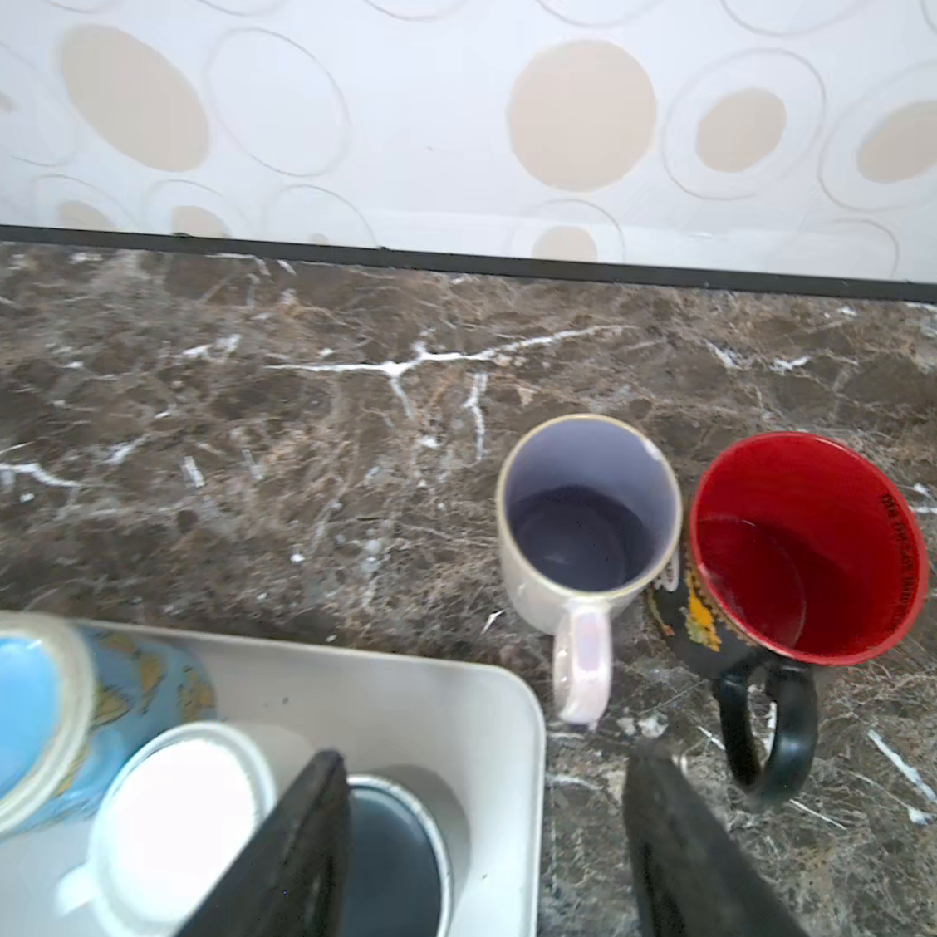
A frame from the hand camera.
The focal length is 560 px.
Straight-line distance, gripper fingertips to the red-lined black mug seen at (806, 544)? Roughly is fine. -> That's about 30 cm.
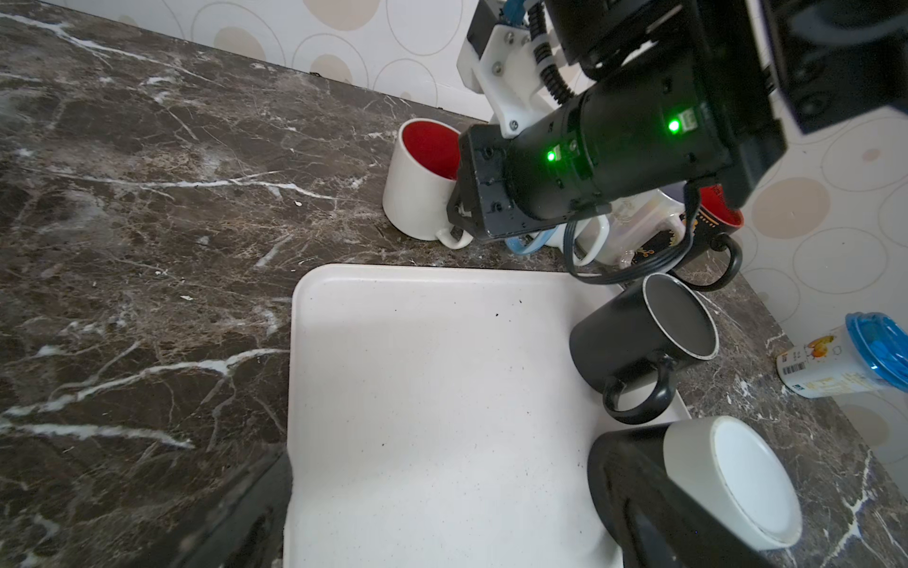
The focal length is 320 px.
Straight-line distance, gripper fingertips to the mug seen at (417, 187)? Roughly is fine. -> That's about 23 cm.
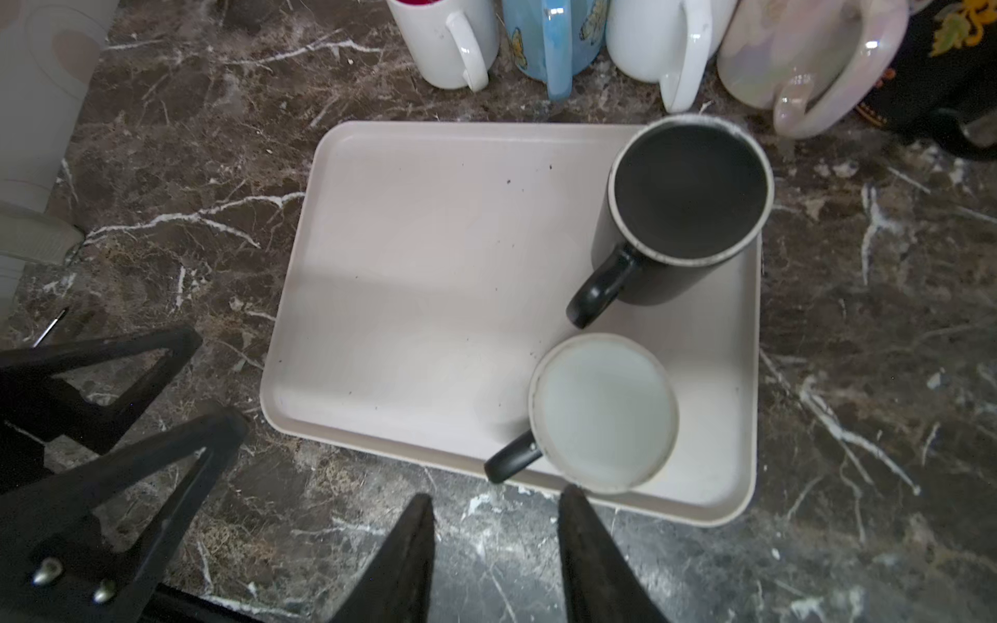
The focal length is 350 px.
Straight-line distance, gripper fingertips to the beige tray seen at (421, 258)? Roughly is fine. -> That's about 24 cm.
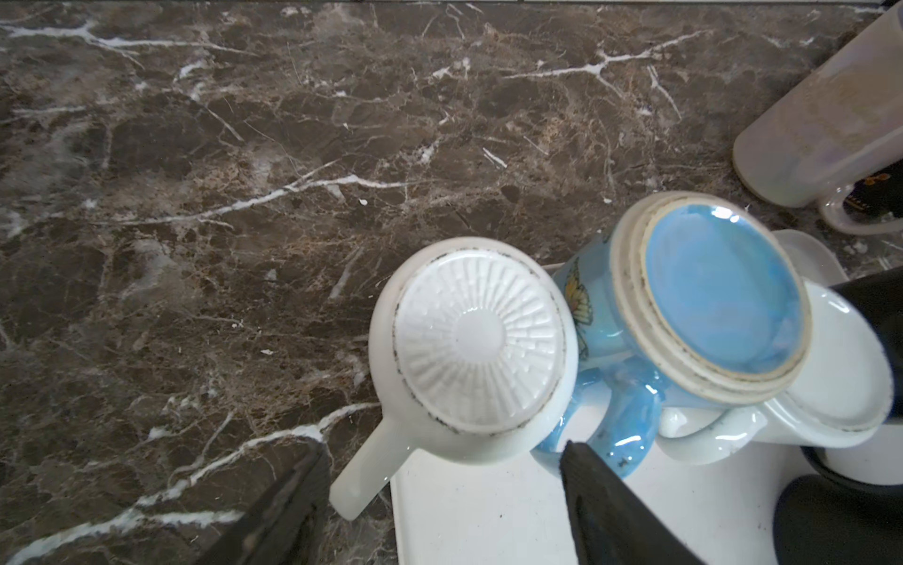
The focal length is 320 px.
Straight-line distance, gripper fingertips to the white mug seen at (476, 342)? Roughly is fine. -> That's about 5 cm.
